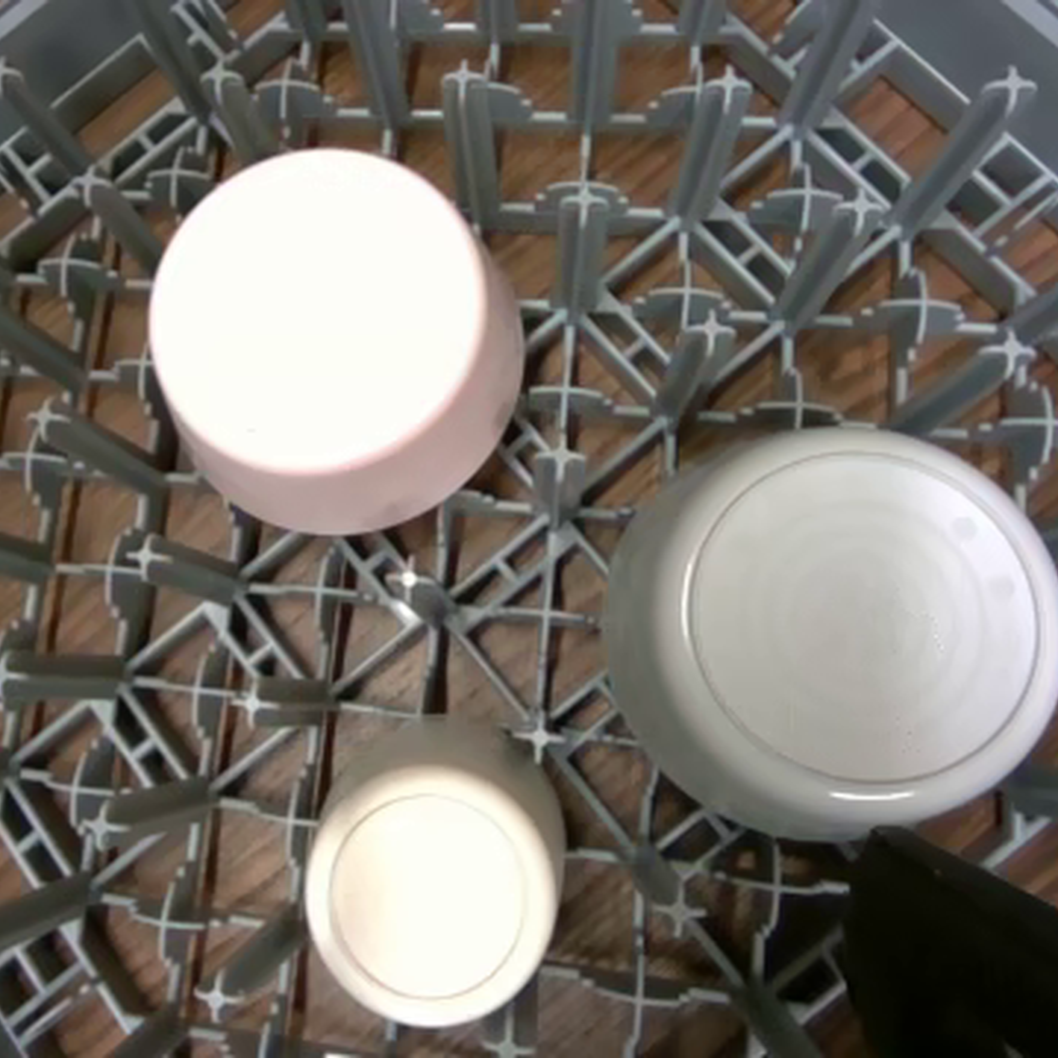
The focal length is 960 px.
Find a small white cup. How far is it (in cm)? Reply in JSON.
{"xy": [433, 880], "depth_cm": 21.5}
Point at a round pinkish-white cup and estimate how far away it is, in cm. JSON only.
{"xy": [333, 336], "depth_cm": 26.7}
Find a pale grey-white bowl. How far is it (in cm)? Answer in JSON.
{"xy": [839, 636], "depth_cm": 23.0}
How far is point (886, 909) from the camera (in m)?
0.089
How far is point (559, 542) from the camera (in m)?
0.324
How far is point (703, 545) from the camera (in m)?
0.240
